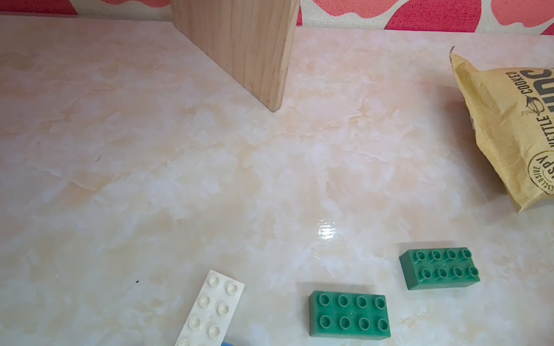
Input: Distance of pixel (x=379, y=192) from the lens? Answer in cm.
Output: approx. 33.2 cm
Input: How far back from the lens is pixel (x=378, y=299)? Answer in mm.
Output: approx. 244 mm
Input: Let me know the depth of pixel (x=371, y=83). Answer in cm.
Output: approx. 43.2 cm
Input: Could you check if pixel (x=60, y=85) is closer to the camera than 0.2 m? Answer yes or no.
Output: no
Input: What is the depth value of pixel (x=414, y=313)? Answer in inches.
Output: approx. 10.4 in
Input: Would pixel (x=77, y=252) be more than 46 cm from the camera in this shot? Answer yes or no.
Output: no
